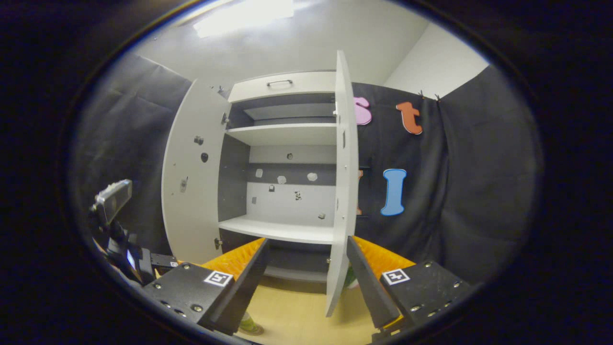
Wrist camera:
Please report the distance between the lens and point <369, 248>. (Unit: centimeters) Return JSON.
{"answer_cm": 11.5}

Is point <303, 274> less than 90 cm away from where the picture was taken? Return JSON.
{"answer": true}

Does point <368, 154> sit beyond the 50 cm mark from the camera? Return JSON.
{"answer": true}

